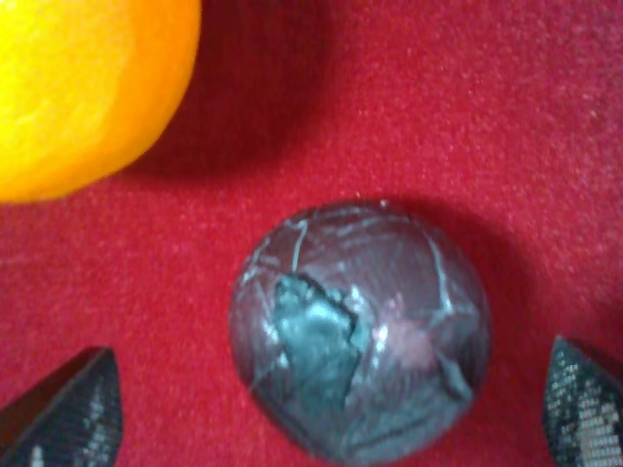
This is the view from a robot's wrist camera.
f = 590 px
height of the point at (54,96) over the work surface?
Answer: 65 mm
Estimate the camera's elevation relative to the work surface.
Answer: 158 mm
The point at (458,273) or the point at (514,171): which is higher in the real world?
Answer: the point at (458,273)
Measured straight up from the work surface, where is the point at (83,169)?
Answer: 54 mm
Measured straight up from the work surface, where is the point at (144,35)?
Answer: 57 mm
